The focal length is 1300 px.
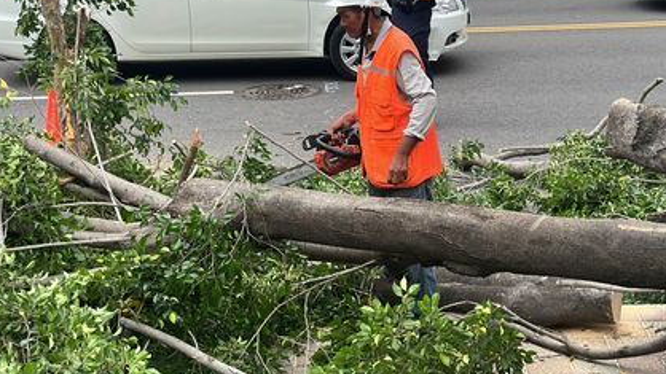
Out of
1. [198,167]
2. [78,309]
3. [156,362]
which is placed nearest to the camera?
[78,309]

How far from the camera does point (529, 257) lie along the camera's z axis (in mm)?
5119

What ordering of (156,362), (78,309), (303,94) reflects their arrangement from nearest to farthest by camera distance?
1. (78,309)
2. (156,362)
3. (303,94)

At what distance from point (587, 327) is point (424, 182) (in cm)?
104

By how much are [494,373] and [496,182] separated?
2.95 m

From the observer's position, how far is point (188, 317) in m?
5.48

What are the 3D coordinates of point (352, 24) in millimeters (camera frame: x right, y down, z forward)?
(88, -723, 5757)

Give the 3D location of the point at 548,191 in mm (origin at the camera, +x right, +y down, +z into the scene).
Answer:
(1259, 28, 7520)

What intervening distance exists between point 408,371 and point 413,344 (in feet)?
0.32

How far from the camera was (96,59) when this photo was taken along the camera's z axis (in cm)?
690

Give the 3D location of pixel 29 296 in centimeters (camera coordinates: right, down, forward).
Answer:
(-107, 39, 461)

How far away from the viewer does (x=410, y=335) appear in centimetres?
464

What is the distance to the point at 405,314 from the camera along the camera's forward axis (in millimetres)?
4692

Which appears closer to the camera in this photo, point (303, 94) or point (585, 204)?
point (585, 204)

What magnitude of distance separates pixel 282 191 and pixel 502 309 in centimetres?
106

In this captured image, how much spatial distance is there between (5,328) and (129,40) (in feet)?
26.8

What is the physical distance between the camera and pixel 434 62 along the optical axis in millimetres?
13070

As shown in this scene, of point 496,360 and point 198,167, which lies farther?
point 198,167

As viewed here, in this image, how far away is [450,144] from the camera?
10155 millimetres

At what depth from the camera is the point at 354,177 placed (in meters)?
7.52

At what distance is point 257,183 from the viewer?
19.2ft

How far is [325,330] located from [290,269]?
0.38m

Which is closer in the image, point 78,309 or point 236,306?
point 78,309
